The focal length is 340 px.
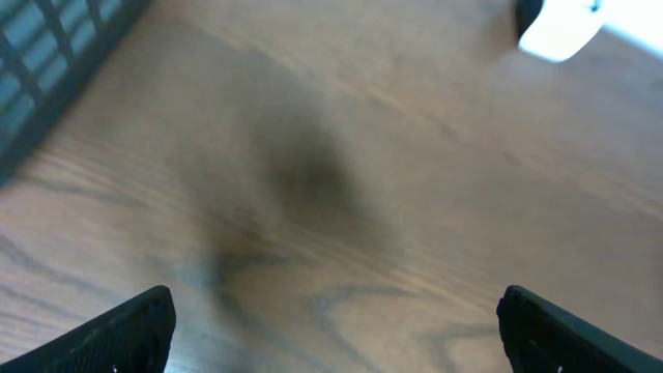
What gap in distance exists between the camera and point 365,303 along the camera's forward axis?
0.286 m

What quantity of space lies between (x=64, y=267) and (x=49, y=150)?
0.093 m

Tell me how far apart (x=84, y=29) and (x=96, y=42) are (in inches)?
1.09

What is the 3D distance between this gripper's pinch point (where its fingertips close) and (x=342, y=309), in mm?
196

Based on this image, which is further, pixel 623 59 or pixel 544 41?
pixel 623 59

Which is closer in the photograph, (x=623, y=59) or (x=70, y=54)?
(x=70, y=54)

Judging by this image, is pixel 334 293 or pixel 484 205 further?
pixel 484 205

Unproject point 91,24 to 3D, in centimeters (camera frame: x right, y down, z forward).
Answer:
(-17.8, -11.9, 24.4)

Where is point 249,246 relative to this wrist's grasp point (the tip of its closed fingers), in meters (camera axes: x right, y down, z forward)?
(-0.068, 0.015, 0.179)

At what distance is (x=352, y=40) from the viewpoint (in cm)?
38.5

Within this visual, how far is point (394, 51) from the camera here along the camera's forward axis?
0.399m

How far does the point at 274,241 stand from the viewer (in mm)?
282

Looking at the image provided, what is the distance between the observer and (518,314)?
0.086 metres

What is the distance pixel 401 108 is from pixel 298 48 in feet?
0.422

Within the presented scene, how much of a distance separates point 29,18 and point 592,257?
530 mm

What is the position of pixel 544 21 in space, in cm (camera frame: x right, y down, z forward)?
(27.2, -21.4, 43.1)

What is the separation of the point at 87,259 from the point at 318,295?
173 millimetres

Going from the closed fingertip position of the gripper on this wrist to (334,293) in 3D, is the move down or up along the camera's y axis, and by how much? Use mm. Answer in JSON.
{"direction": "down", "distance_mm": 56}

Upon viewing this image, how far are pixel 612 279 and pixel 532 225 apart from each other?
11.3 centimetres

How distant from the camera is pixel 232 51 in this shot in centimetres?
33.5

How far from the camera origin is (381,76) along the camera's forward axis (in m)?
0.379

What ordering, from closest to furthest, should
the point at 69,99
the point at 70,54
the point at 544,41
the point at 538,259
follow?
the point at 70,54
the point at 69,99
the point at 538,259
the point at 544,41

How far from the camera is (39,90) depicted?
221 mm

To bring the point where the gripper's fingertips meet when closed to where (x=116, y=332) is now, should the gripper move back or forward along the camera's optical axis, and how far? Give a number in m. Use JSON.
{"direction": "back", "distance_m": 0.024}

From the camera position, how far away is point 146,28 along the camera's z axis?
0.316 meters

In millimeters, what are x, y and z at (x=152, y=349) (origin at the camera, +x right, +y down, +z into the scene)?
(-46, 42, 85)

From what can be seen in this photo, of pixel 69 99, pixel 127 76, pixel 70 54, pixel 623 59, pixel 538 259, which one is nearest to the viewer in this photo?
pixel 70 54
